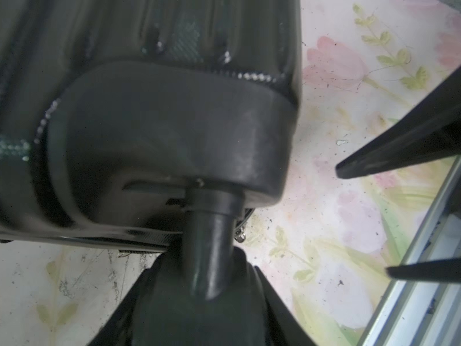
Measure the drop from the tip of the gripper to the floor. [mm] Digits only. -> 159
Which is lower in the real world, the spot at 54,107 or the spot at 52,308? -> spot at 52,308
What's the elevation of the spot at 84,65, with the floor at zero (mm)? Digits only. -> 221
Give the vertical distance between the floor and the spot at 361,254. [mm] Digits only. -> 0
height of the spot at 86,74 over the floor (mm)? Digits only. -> 221
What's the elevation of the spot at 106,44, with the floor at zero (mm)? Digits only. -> 222
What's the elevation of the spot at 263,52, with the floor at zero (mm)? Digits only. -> 221
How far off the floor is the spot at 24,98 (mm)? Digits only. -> 220
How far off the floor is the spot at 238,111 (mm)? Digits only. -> 219
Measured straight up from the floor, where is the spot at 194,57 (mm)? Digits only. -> 223
